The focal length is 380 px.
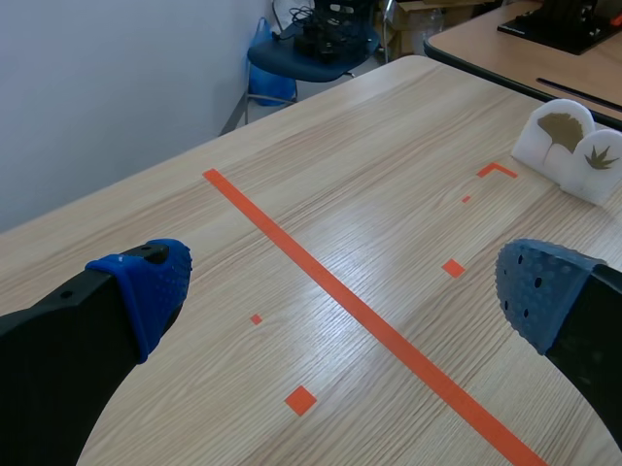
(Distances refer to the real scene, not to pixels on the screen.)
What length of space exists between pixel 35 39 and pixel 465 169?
90.7 cm

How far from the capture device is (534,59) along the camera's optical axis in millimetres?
787

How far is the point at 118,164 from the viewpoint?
3.662ft

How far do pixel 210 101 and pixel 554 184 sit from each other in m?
1.44

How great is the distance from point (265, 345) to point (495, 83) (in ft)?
2.15

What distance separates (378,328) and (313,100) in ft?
1.48

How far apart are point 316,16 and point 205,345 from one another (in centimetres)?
171.7

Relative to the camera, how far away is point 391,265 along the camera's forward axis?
42.3 cm

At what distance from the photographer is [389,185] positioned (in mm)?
513

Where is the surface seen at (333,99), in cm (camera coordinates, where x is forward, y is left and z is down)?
(67.1, -3.4, -24.8)

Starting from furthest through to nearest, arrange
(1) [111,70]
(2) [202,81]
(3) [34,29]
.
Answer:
(2) [202,81], (1) [111,70], (3) [34,29]

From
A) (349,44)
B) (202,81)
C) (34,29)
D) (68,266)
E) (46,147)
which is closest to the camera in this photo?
(68,266)

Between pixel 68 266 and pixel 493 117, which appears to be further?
pixel 493 117

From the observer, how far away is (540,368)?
34.3 cm

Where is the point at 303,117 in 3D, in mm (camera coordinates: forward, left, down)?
(632, 18, -202)

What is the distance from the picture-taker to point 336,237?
1.483 ft

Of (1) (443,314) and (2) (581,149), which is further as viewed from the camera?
(2) (581,149)

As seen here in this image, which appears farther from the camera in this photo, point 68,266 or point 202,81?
point 202,81

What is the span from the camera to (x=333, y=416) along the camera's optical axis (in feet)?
1.04

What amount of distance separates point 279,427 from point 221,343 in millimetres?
96

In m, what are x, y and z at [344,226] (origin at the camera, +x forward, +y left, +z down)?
(0.463, -0.036, -0.016)

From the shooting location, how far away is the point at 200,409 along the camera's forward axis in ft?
1.06

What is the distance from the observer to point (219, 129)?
1760mm
